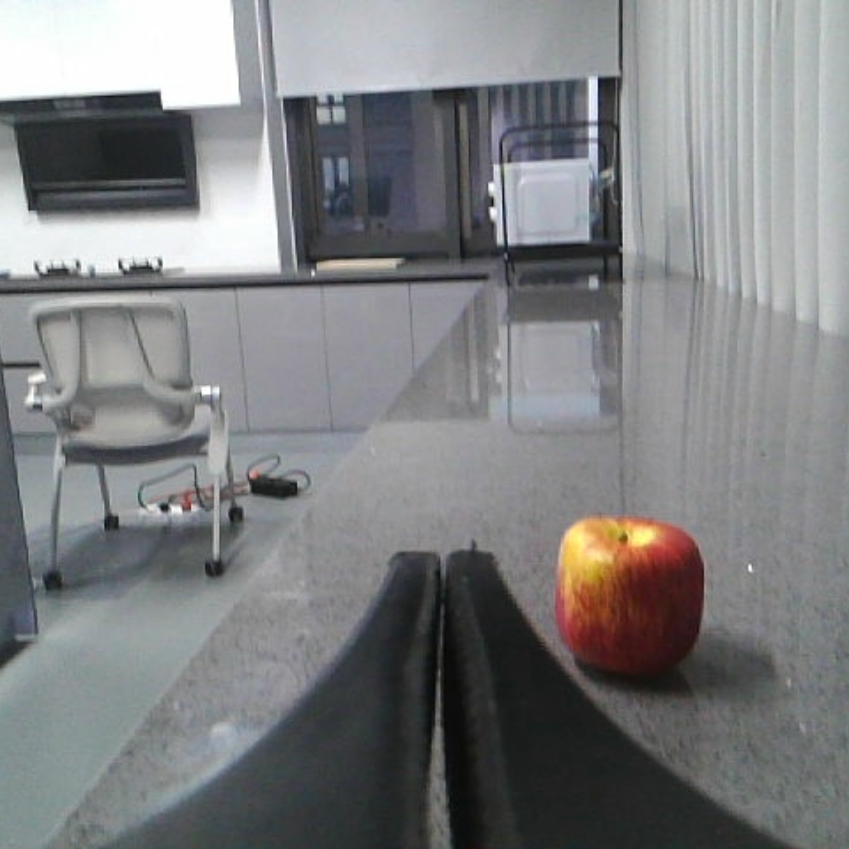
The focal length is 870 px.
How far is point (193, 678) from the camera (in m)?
0.426
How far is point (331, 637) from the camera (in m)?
0.461
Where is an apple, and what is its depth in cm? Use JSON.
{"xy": [632, 596], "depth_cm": 38.6}
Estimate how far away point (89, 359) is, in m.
2.588
